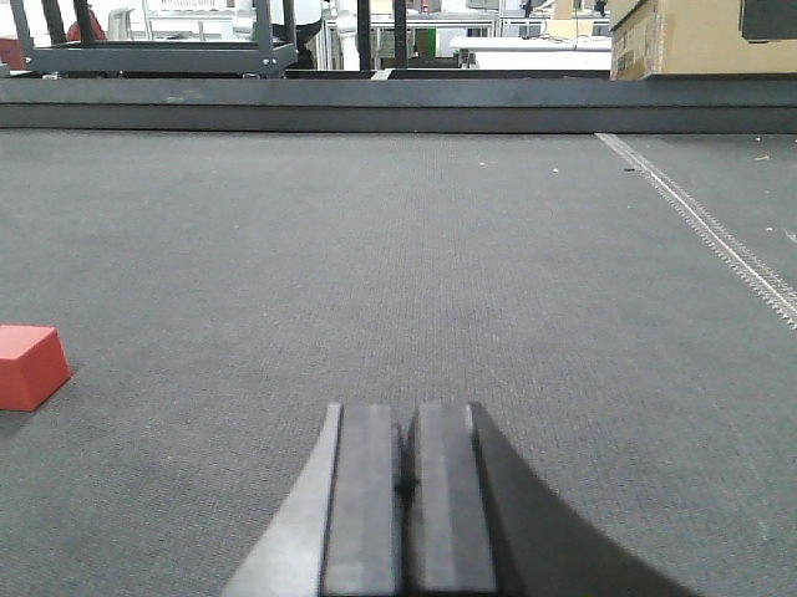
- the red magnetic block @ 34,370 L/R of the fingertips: left
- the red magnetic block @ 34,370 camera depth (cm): 34.2
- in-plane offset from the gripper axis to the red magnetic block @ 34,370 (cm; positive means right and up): (-19.9, -9.9)
